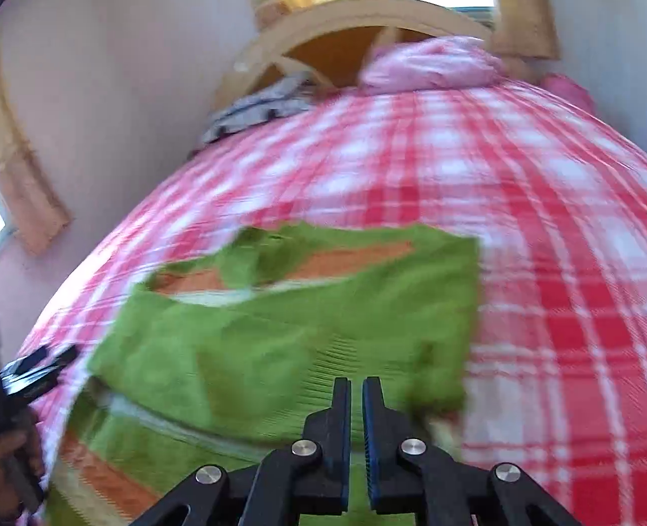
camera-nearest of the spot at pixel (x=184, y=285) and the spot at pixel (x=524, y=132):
the spot at pixel (x=184, y=285)
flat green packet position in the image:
no flat green packet in view
